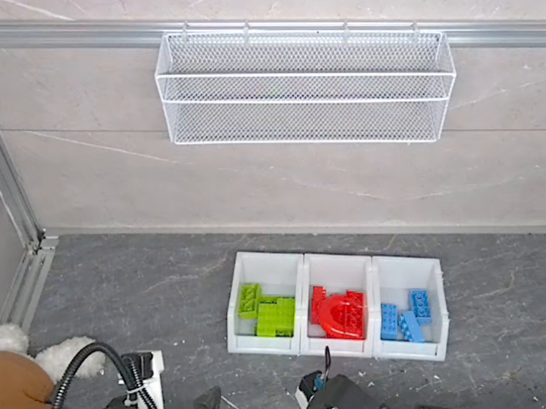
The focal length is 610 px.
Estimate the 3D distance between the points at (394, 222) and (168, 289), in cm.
48.1
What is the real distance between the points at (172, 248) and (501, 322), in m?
0.641
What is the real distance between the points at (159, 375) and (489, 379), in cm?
56.6
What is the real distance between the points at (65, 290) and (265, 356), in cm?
41.1
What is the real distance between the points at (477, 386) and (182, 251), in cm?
60.9
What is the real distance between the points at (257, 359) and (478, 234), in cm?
52.8
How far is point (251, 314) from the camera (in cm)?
106.0
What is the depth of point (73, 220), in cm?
125.7
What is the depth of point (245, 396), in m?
0.997
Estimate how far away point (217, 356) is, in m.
1.045
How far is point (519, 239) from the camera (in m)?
1.229
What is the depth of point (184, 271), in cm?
117.3
